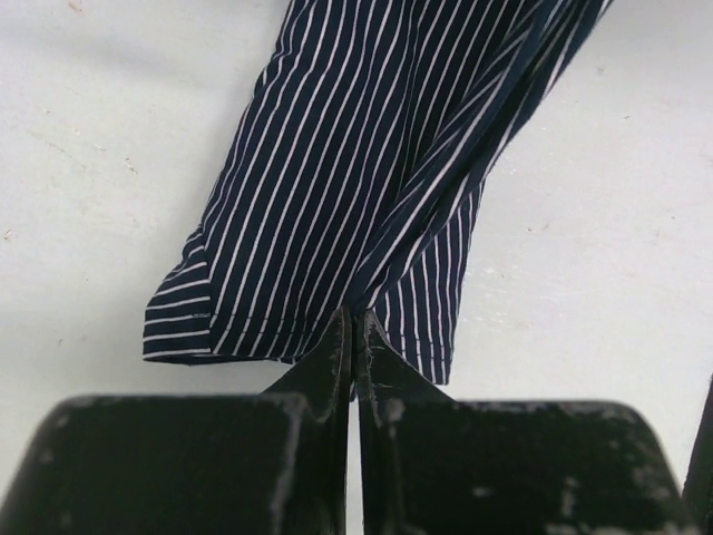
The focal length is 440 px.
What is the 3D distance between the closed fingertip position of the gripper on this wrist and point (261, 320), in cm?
6.4

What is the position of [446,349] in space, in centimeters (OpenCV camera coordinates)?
(3.9, 3.5, 19.7)

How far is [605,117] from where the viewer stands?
0.645 ft

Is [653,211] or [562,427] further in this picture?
[653,211]

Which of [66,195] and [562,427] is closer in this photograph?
[562,427]

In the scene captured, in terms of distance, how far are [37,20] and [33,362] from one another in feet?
0.511

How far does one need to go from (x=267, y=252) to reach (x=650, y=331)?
0.182 metres

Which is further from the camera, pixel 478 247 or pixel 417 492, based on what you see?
pixel 478 247

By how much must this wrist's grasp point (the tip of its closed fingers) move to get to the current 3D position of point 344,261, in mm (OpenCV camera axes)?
(-5, -22, 53)

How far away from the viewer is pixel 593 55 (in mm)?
195

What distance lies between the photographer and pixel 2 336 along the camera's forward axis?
0.201m

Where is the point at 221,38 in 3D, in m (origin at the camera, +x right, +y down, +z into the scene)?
(-0.063, -0.105, 0.194)

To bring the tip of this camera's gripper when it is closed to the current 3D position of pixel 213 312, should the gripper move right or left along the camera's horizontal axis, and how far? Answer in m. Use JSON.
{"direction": "left", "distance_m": 0.064}

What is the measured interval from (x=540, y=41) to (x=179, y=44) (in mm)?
153

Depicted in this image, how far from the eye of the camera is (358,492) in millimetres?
105

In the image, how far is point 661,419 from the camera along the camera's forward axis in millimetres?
204

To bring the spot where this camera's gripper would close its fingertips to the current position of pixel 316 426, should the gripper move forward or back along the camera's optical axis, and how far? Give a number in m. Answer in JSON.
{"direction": "back", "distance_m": 0.107}

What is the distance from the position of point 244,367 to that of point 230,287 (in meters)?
0.038

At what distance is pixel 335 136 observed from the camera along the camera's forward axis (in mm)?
197

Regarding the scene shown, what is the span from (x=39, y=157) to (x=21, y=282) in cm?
5.8

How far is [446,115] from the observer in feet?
0.639

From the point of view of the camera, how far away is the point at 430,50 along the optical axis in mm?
195

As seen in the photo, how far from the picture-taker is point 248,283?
0.197 m

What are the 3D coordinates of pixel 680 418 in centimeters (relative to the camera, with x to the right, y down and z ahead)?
(15.2, 7.0, 20.4)

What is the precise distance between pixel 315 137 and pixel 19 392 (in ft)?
0.600
